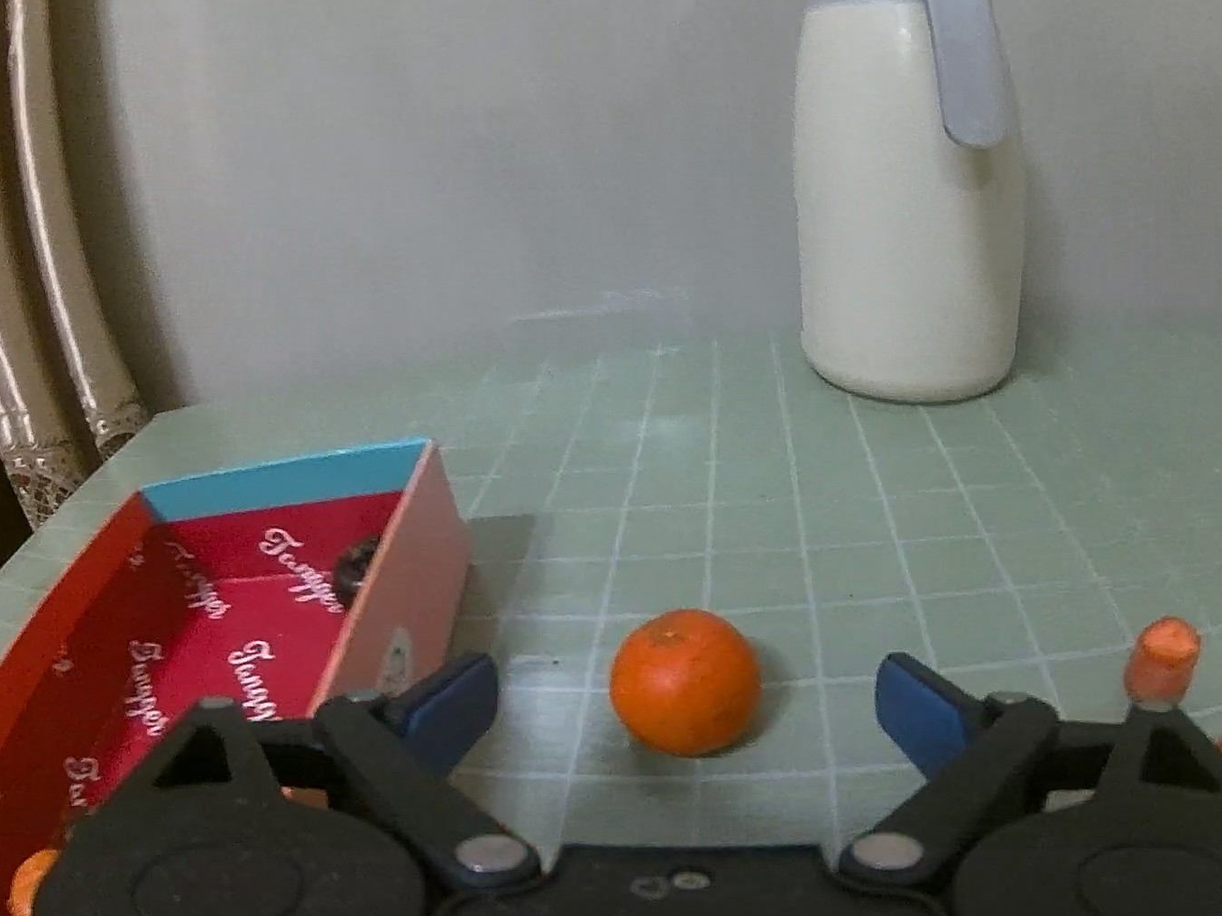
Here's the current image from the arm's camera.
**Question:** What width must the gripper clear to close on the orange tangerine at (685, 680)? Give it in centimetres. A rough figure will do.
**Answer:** ~4cm

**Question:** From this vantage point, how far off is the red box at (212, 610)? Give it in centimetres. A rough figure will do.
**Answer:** ~24cm

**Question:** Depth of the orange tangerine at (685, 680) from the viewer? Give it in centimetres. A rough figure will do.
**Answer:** ~16cm

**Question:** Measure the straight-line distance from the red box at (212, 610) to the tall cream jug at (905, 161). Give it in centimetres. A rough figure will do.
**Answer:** ~38cm

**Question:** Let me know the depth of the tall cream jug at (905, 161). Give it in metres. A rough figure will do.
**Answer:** ~0.27m

